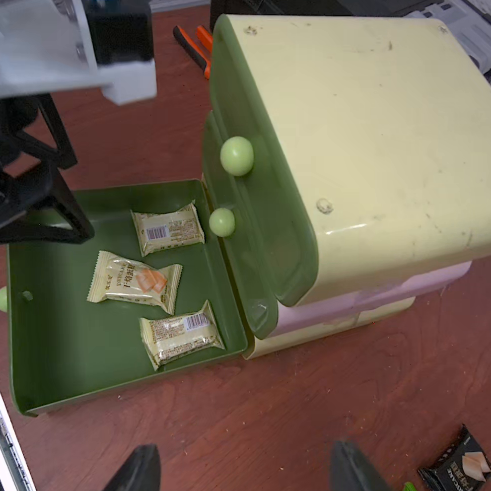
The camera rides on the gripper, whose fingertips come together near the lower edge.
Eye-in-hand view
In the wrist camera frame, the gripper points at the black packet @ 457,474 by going down.
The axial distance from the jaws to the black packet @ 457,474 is 17 centimetres.
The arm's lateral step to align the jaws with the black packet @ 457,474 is 22 centimetres to the right.
